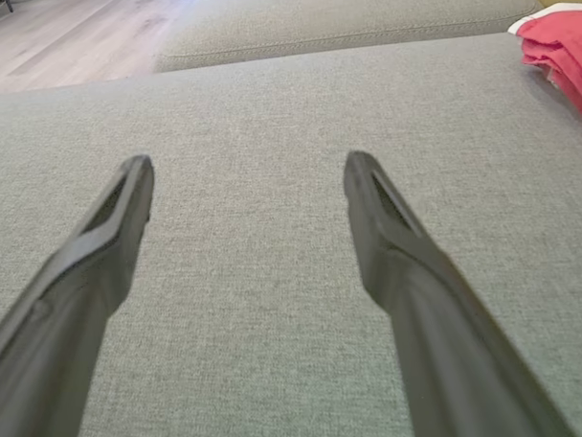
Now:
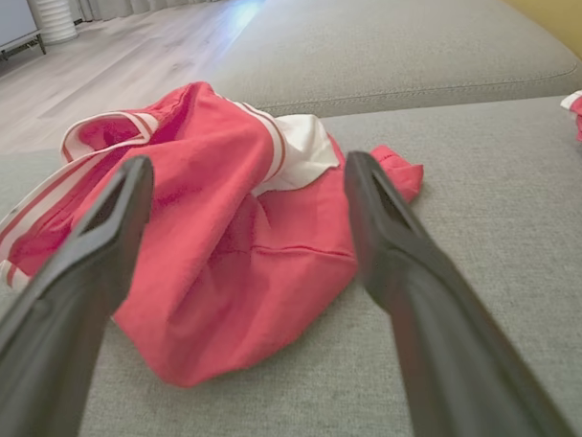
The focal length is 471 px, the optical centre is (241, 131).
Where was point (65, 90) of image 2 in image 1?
[34, 47]
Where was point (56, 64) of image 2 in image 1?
[24, 22]
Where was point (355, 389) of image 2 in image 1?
[296, 279]
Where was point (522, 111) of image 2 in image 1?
[475, 43]
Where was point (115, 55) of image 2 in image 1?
[85, 11]
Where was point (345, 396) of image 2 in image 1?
[286, 285]
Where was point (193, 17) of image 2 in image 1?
out of view
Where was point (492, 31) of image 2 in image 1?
out of view
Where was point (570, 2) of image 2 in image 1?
out of view
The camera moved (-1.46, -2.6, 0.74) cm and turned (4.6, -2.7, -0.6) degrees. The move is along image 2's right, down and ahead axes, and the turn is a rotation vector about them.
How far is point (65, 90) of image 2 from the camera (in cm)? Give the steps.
In image 1: (34, 47)
Lens distortion: small
Corrected for the turn = (34, 47) rotated by (-4.6, 2.7, 0.6) degrees = (63, 85)
Parallax in y = 85 − 90 = -5 px, too small to triangulate
Estimated depth ≈ 223.6 cm
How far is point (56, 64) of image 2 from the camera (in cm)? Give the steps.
In image 1: (24, 22)
Lens distortion: small
Corrected for the turn = (24, 22) rotated by (-4.6, 2.7, 0.6) degrees = (54, 61)
Parallax in y = 61 − 64 = -3 px, too small to triangulate
Estimated depth ≈ 279.4 cm
